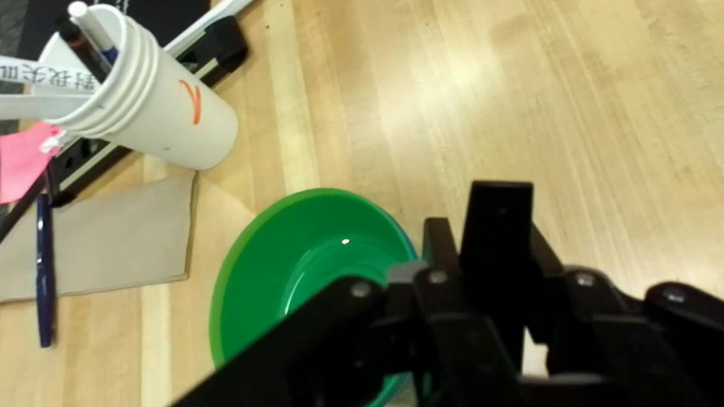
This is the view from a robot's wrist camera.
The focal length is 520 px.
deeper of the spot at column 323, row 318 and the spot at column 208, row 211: The spot at column 208, row 211.
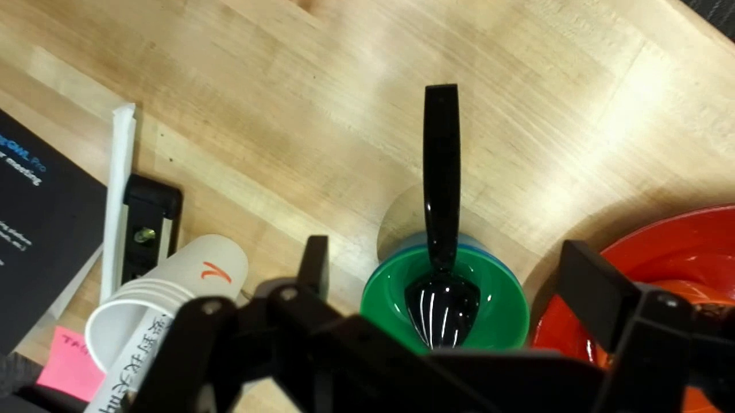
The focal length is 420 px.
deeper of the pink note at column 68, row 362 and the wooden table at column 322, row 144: The pink note.
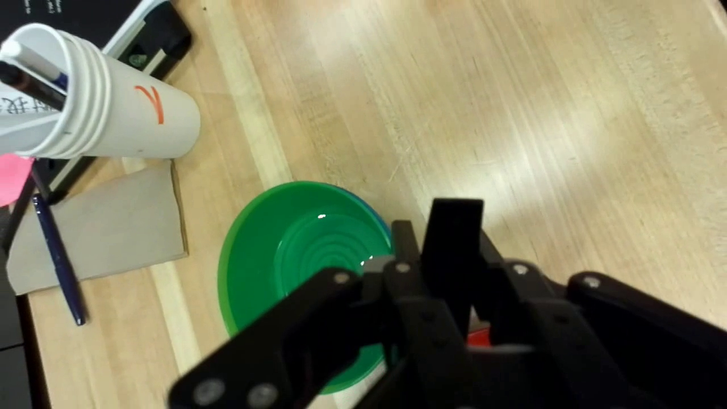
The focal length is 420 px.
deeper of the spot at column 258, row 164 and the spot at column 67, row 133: The spot at column 258, row 164.
